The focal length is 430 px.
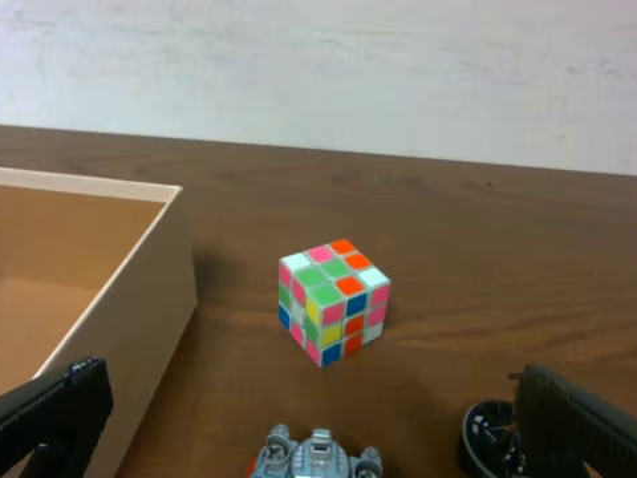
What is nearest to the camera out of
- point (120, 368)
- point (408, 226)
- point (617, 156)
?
point (120, 368)

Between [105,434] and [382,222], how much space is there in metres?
0.32

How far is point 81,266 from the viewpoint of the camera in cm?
32.7

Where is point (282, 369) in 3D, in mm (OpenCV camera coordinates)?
(-25, 88, 290)

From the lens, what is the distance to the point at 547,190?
0.54 meters

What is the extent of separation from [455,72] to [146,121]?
41.7cm

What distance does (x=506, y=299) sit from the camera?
0.37 m

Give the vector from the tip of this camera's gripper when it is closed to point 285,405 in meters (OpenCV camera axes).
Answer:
(-0.018, 0.069, 0.173)

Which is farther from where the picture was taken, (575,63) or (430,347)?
(575,63)

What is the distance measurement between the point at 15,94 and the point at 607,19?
75.9cm

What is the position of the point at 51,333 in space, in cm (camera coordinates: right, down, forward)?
(-19.0, 6.7, 29.8)

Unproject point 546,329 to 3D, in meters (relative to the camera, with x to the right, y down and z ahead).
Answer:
(0.177, 0.071, 0.339)

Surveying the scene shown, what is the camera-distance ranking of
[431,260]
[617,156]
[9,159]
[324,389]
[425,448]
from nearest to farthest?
[425,448], [324,389], [431,260], [9,159], [617,156]

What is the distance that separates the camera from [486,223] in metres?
0.46

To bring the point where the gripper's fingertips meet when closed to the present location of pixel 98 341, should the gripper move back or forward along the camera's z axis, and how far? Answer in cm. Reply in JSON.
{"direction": "forward", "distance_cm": 9.5}

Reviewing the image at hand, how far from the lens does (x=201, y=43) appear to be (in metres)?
0.53

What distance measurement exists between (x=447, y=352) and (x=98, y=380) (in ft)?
0.87

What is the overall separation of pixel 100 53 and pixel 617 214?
2.177 ft

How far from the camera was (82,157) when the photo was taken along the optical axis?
1.763ft

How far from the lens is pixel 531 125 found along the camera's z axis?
0.56m

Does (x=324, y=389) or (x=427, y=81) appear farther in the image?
(x=427, y=81)

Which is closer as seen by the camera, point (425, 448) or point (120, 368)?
point (120, 368)

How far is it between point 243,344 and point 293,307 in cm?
4.7

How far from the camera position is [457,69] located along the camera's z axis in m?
0.53

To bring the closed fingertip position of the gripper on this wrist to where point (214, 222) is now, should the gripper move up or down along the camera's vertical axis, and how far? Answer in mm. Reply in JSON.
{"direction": "up", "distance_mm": 51}

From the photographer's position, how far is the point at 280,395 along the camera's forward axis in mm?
274

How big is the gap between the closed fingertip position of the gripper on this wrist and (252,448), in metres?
0.17
